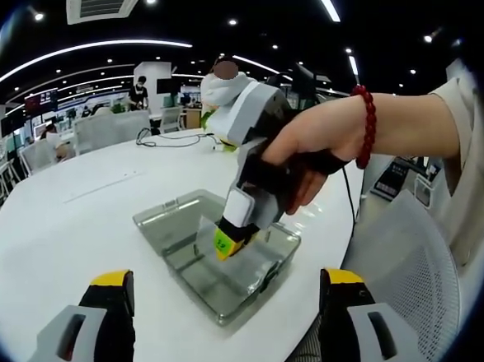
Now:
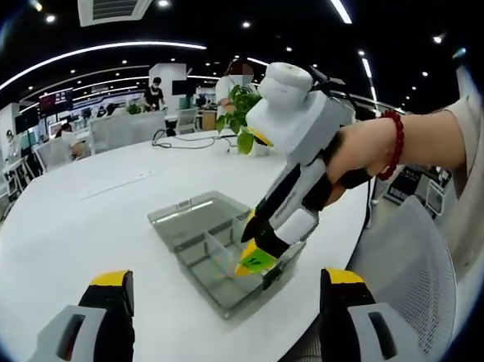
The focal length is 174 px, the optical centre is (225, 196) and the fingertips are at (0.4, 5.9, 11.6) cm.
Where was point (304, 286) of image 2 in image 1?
[301, 288]
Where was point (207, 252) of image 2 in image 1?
[197, 254]
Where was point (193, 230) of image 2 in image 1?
[181, 232]
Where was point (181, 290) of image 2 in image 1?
[172, 295]
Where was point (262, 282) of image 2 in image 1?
[260, 285]
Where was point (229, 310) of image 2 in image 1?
[224, 316]
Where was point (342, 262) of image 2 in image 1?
[337, 261]
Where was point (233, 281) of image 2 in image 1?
[226, 285]
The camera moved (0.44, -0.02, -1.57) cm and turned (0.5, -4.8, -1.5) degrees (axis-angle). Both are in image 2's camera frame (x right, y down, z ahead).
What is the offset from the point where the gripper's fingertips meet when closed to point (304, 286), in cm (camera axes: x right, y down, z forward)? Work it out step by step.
In image 1: (301, 288)
Lens distortion: too large to triangulate
Depth by eye ~ 21.3 cm
Right of the camera ~ 11.7 cm
Down from the camera ~ 13.5 cm
From the fingertips = (right, down, depth) - fingertips = (11.7, 13.5, 21.3) - (0.4, 5.9, 11.6) = (11.3, 7.6, 9.7) cm
Between the fingers? no
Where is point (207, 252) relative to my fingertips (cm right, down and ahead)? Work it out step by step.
In image 1: (197, 254)
Lens distortion: small
Without the rotation = (197, 254) rotated by (-0.5, 4.8, 1.5) degrees = (210, 255)
Shift in x = 210 - 207 = 3 px, too small to triangulate
Depth by eye ~ 26.6 cm
Right of the camera ~ -2.9 cm
Down from the camera ~ 9.0 cm
From the fingertips = (right, down, depth) - fingertips = (-2.9, 9.0, 26.6) - (0.4, 5.9, 11.6) = (-3.3, 3.1, 15.0) cm
Between the fingers? no
